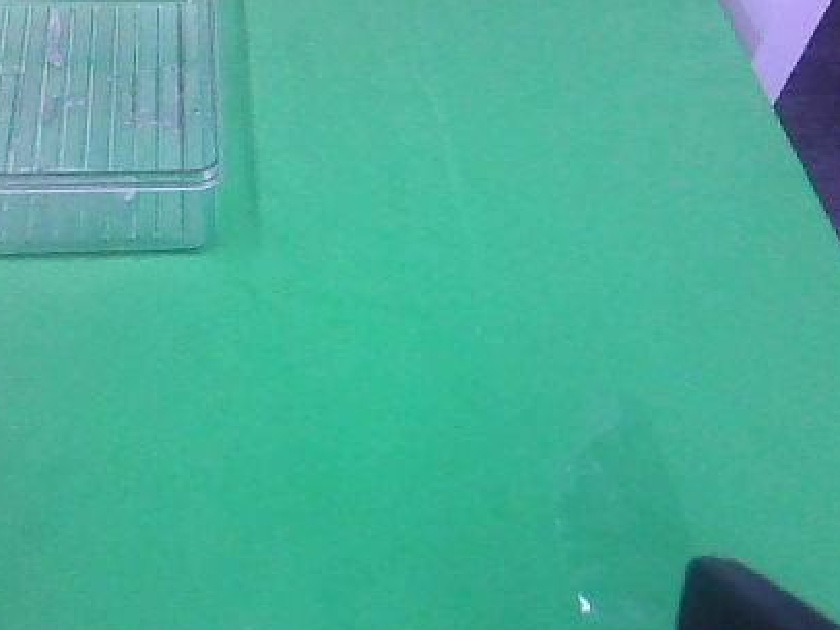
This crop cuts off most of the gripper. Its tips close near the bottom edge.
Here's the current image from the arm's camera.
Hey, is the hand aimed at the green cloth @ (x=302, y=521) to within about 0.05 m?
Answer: no
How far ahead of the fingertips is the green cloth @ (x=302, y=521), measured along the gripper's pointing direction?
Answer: 219 mm
